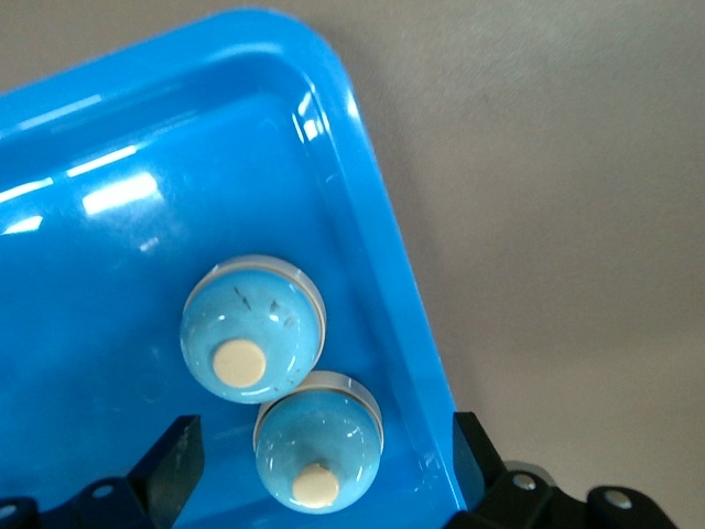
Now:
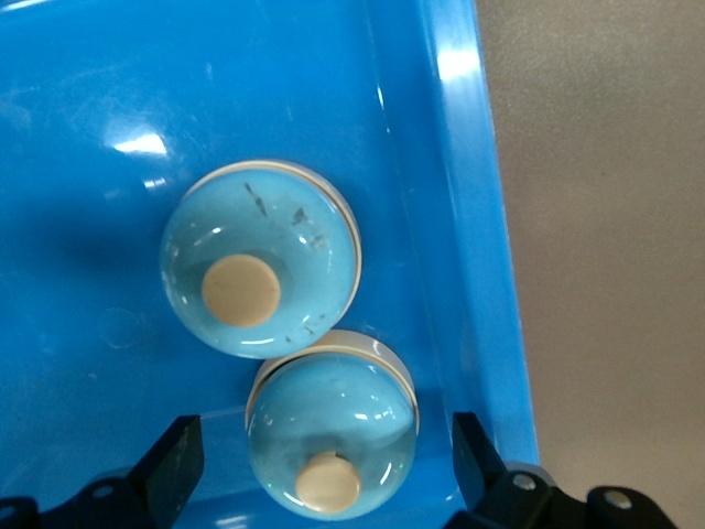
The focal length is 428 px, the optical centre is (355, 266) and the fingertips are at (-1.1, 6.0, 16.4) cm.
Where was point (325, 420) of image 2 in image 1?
[310, 441]
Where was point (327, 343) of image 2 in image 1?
[307, 383]
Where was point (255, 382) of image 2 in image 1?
[257, 417]
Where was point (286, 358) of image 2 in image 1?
[278, 398]
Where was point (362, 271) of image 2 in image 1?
[327, 327]
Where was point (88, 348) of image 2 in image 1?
[130, 404]
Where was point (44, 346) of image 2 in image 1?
[95, 405]
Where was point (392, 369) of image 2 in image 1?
[358, 398]
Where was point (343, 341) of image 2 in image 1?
[319, 380]
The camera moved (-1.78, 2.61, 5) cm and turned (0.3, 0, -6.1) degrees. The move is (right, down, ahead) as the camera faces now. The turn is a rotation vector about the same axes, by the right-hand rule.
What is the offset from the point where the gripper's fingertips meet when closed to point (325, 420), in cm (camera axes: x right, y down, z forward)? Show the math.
Match in image 1: (310, 441)
Lens distortion: small
Without the rotation = (310, 441) rotated by (-0.3, 0, 6.1) degrees = (291, 438)
Shift in x = 291 - 325 = -34 px
Pixels from centre = 291 - 355 = -64 px
Depth = (focal length * move right - pixels from centre * move ahead) / shift = (428 * (-1.78) - (-64) * 5) / (-34) = (-761.84 - (-320)) / (-34) = -441.84 / (-34) = 13.0 cm
Right of the camera = (x - centre x) * depth / focal length = (325 - 355) * 13.0 / 428 = -0.9 cm
Down from the camera = (y - centre y) * depth / focal length = (420 - 266) * 13.0 / 428 = 4.7 cm
Offset = (right, down, depth) - fingertips = (-0.9, 4.7, 13.0) - (-1.1, 6.0, 16.4) = (0.2, -1.3, -3.4) cm
Between the fingers? maybe
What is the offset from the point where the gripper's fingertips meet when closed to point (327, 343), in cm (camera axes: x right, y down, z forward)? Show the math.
Match in image 1: (307, 383)
Lens distortion: small
Without the rotation = (307, 383) rotated by (-0.3, 0, 6.1) degrees = (295, 380)
Shift in y = 380 - 343 = 37 px
Pixels from centre = 380 - 266 = 114 px
Depth = (focal length * move down - pixels from centre * move ahead) / shift = (428 * 2.61 - 114 * 5) / 37 = (1117.08 - 570) / 37 = 547.08 / 37 = 14.8 cm
Right of the camera = (x - centre x) * depth / focal length = (327 - 355) * 14.8 / 428 = -1.0 cm
Down from the camera = (y - centre y) * depth / focal length = (343 - 266) * 14.8 / 428 = 2.7 cm
Offset = (right, down, depth) - fingertips = (-1.0, 2.7, 14.8) - (-1.1, 6.0, 16.4) = (0.1, -3.3, -1.6) cm
Between the fingers? no
